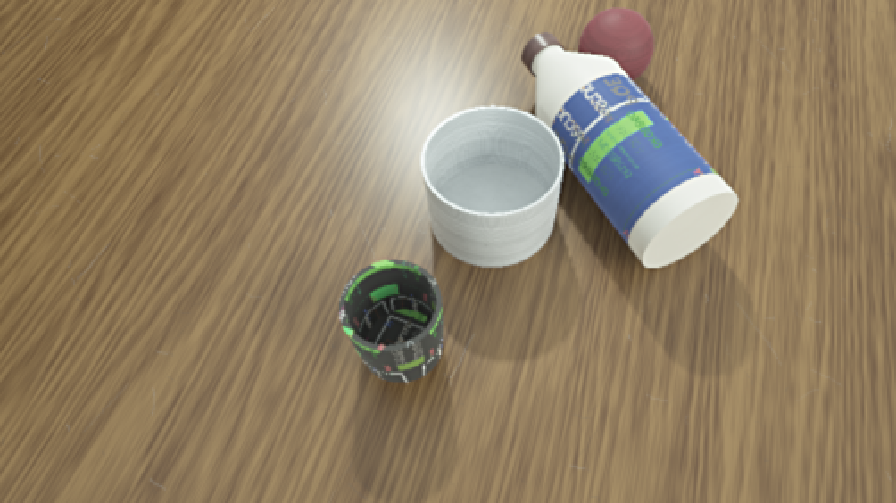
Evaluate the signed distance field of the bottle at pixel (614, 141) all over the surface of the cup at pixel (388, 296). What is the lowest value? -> 12.3 cm
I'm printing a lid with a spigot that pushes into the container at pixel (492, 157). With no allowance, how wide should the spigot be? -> 8.4 cm
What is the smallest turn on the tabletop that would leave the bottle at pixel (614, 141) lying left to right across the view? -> 65 degrees
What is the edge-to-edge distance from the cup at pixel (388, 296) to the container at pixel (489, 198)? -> 4.2 cm
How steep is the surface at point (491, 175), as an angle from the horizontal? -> 0 degrees
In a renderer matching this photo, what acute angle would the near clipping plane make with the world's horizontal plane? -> 33 degrees
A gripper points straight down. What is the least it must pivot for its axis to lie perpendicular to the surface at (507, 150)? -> 89 degrees
